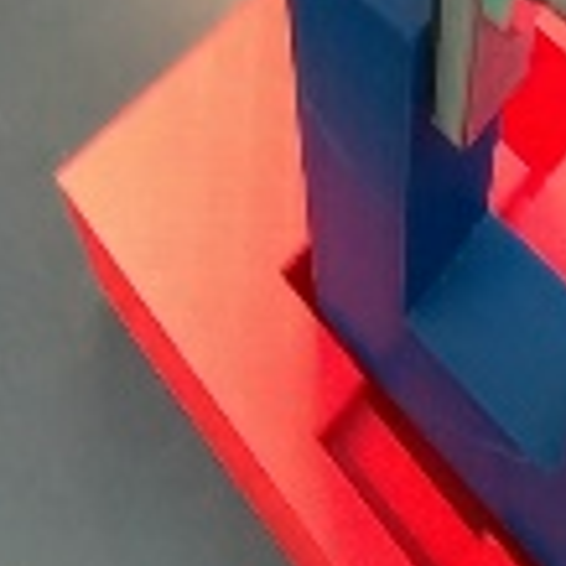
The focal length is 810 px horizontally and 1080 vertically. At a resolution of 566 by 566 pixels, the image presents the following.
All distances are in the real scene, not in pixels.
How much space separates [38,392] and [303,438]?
0.107 meters

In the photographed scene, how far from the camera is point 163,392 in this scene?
26.6 cm

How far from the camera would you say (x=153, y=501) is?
0.831 ft

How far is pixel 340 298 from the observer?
206mm

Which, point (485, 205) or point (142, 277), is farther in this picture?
point (142, 277)

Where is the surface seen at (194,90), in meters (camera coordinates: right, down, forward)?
(-0.026, -0.043, 0.243)

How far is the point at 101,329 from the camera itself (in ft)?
0.903

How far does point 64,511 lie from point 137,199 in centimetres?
7.7

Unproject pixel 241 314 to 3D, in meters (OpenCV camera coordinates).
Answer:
(-0.010, 0.006, 0.214)

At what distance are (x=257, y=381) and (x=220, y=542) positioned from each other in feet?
0.188

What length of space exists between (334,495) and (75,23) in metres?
0.198

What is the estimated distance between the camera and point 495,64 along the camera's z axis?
132mm

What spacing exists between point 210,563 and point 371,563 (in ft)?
0.234

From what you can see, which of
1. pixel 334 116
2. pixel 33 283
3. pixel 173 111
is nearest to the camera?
pixel 334 116

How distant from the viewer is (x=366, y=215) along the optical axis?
0.172 m

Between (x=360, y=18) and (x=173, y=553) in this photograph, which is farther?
(x=173, y=553)

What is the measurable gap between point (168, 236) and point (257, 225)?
0.024 m

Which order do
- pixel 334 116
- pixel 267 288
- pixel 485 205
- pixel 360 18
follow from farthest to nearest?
pixel 267 288 > pixel 485 205 > pixel 334 116 > pixel 360 18

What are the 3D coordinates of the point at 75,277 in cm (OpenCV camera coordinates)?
(-7.0, -0.2, 28.3)

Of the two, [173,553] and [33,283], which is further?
[33,283]

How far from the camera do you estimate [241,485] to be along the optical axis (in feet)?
0.815

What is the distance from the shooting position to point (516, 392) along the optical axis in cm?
17.6

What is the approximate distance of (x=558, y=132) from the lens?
0.262 m
